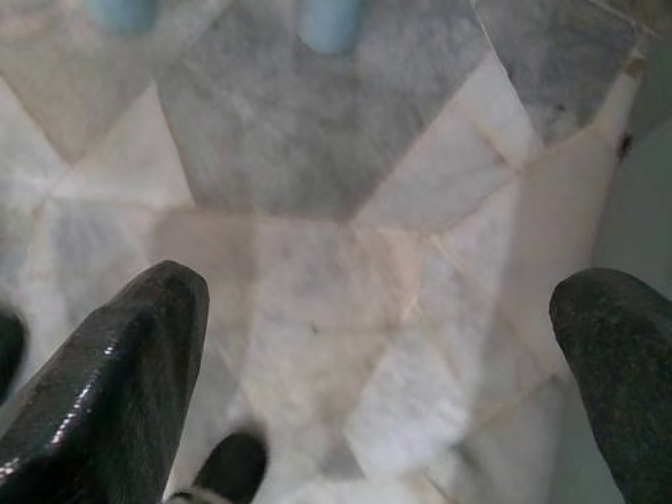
Check: the point at <551, 24> nearer than 140 centimetres to camera? Answer yes or no.
=> yes
If I'm looking through this camera, how far away is the point at <630, 33>? I need it in centimeters.
=> 82.3
Please tell me the depth of the point at <314, 312> as seen from the camera. I need it in centimeters.
=> 68.6
What's the distance to the point at <462, 265> from the camera position? I need it in centimeters.
=> 72.5
How far into the scene is the point at <329, 160>, counting from the camera? I need it in centimeters.
=> 71.4
What's the depth of the point at <354, 391> in this frame? I need it in centimeters.
=> 68.0
